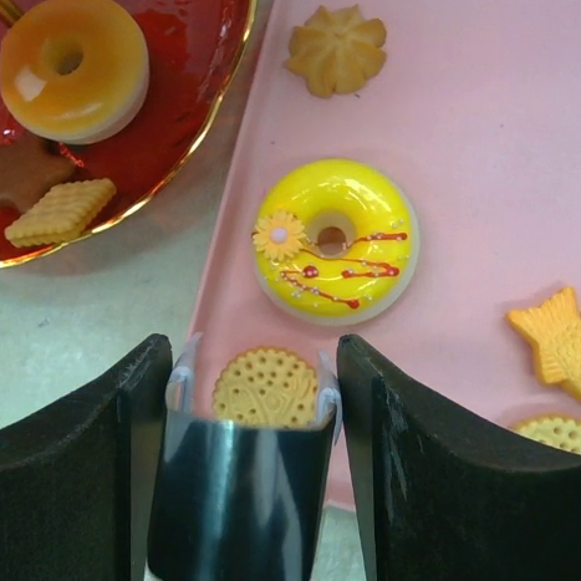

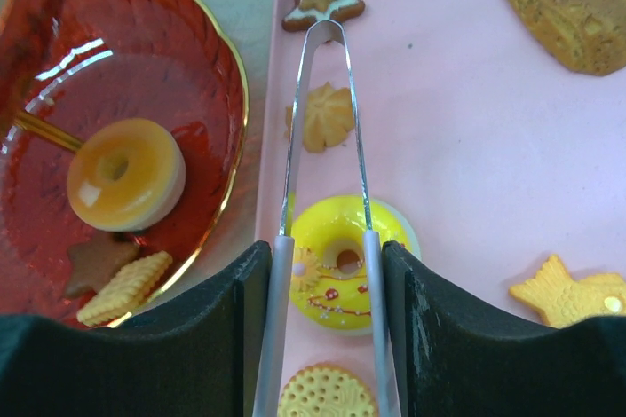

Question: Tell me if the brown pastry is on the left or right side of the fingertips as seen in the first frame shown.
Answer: left

